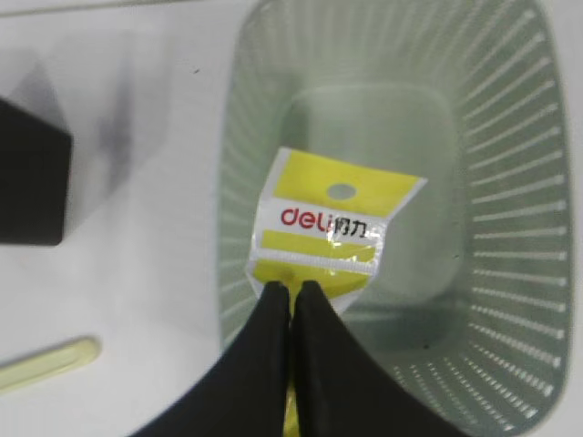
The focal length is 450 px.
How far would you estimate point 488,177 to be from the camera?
0.841 ft

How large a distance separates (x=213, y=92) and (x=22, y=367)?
0.210m

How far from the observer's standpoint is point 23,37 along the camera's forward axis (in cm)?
30.8

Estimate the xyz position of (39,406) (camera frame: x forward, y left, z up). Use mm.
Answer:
(281, 158, -128)

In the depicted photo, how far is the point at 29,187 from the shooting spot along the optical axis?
0.853 feet

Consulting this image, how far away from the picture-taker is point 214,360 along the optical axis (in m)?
0.280

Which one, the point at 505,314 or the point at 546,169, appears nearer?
the point at 546,169

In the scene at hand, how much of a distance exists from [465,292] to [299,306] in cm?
20.4

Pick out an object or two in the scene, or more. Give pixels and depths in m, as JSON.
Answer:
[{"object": "green basket", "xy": [510, 274], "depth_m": 0.235}, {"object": "yellow highlighter", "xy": [46, 363], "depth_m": 0.279}, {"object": "black pen holder", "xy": [27, 182], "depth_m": 0.258}]

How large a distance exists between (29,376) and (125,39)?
0.739ft

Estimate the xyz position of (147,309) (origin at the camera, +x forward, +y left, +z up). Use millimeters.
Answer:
(285, 92, -68)

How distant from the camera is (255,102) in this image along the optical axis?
0.834 feet

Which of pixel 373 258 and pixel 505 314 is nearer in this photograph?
pixel 373 258

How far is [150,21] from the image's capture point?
0.305 m

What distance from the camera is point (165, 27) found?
304 millimetres

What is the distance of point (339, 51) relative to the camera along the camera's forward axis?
0.265m

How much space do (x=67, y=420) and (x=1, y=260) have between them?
0.360ft

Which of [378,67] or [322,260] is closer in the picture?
[322,260]
